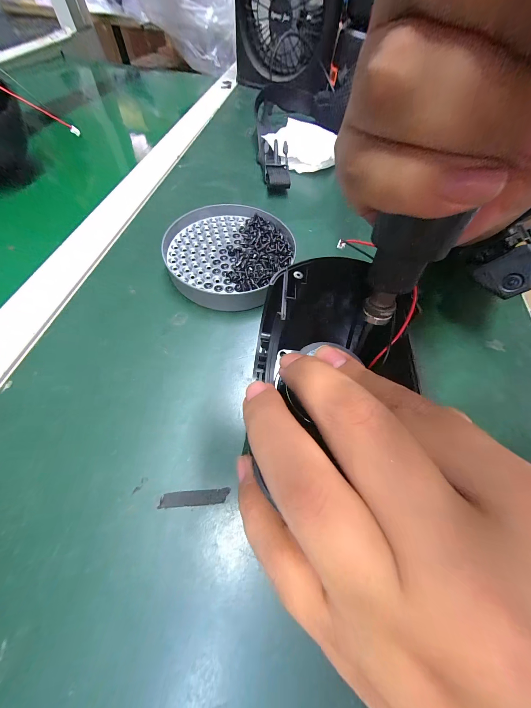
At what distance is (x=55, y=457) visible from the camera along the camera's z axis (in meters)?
0.14

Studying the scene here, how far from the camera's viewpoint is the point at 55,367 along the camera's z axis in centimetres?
16.8

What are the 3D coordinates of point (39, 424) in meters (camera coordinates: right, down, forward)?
(-0.138, 0.042, 0.147)

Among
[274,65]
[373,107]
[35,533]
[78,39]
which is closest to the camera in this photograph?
[373,107]

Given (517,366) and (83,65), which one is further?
(83,65)

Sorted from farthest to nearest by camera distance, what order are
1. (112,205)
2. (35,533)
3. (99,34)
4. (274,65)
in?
(99,34) > (274,65) > (112,205) > (35,533)

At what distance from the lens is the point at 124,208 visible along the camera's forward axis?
251mm

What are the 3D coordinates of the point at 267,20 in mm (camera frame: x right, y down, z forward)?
(2, -527, 375)

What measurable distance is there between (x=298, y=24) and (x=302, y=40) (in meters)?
0.02

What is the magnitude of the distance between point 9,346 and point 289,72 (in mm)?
607

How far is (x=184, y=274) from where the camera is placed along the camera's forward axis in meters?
0.20

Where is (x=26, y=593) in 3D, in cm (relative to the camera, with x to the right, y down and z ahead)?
(-11.3, 11.3, 11.4)

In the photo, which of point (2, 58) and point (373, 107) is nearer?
point (373, 107)

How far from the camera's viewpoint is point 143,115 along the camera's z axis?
2.602 ft

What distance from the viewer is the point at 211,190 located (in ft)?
0.92

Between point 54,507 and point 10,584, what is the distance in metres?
0.03

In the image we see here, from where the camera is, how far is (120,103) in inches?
29.52

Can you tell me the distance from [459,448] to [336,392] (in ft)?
0.12

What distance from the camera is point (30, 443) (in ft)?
0.47

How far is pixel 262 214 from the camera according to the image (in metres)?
0.23

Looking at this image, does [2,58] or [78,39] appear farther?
[78,39]

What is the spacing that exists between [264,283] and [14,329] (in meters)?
0.19

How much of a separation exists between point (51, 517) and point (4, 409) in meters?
0.07
